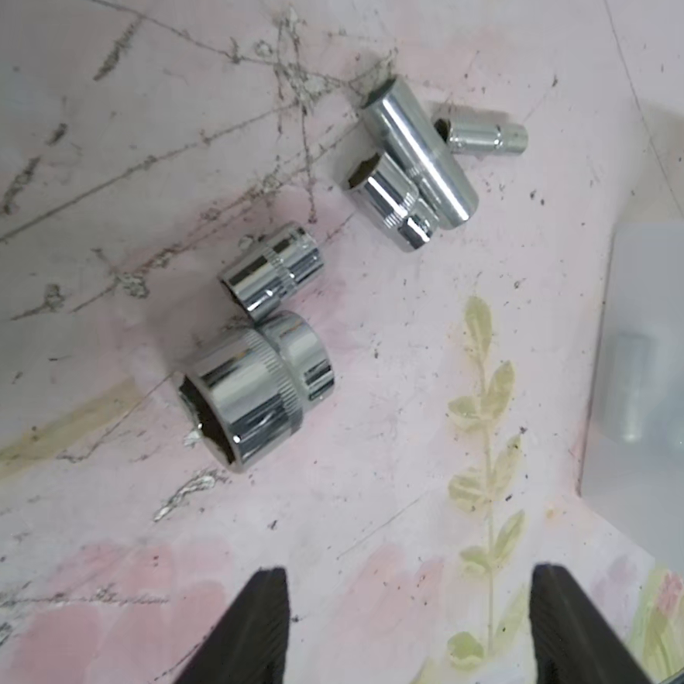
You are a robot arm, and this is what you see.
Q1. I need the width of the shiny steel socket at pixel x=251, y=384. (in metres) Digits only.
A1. 0.041

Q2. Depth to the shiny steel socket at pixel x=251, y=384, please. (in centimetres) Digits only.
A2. 12.7

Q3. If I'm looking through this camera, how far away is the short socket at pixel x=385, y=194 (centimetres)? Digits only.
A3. 15.6

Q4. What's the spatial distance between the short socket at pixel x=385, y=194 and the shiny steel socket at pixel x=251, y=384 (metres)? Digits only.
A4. 0.065

